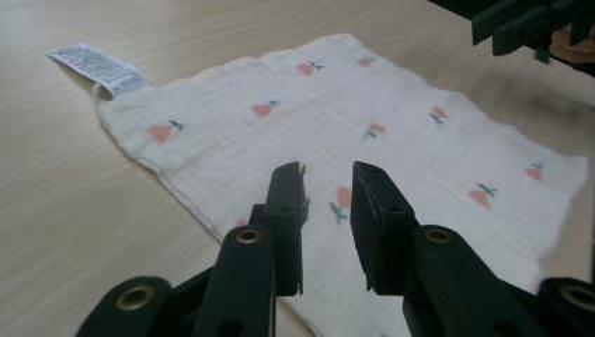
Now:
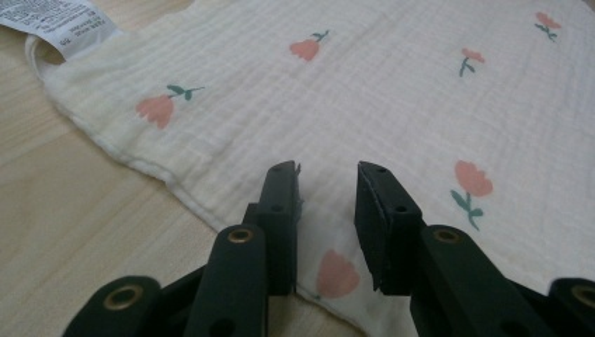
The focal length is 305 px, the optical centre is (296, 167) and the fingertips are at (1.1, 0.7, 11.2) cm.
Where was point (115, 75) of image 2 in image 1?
[140, 110]
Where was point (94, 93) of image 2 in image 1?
[126, 119]
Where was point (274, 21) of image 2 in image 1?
[247, 91]
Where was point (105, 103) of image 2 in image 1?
[131, 125]
